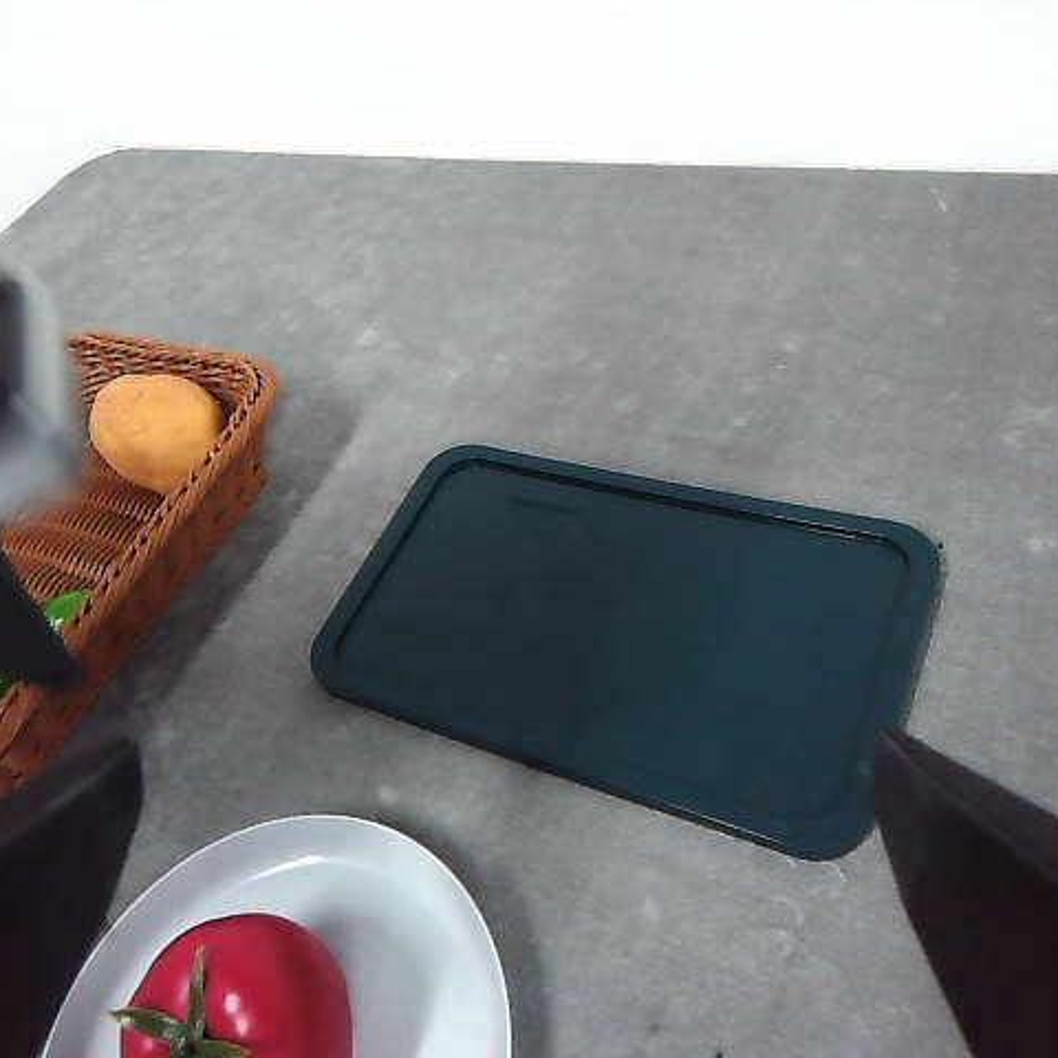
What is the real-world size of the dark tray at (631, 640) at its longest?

Around 27.0 cm long.

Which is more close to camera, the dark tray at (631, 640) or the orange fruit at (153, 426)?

The dark tray is closer.

